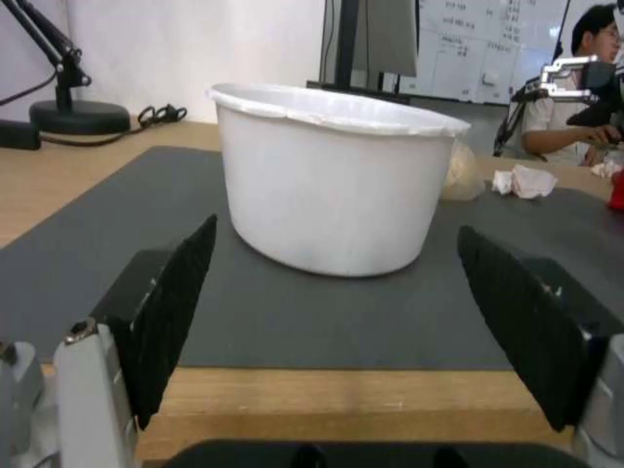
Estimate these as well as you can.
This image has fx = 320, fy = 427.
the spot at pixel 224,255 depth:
24.7 centimeters
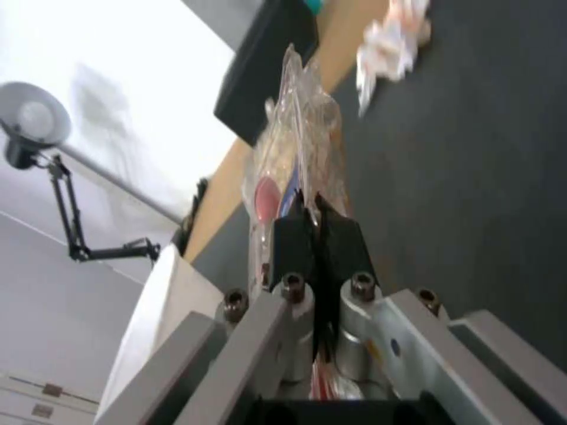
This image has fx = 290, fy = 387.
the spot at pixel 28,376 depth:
85.8 centimeters
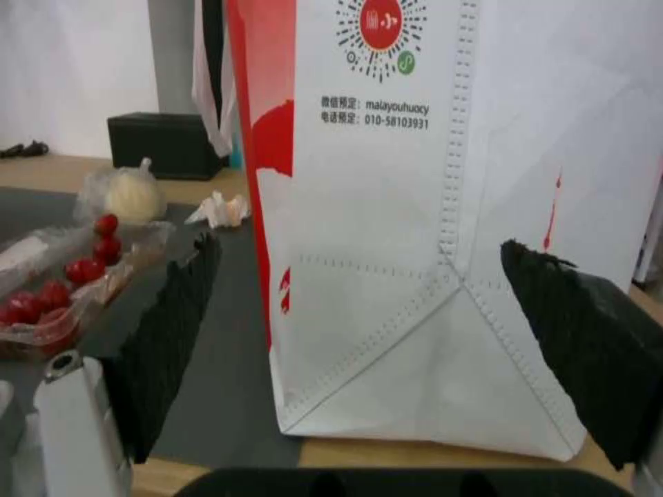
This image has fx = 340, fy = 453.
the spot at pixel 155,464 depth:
22.5 centimeters
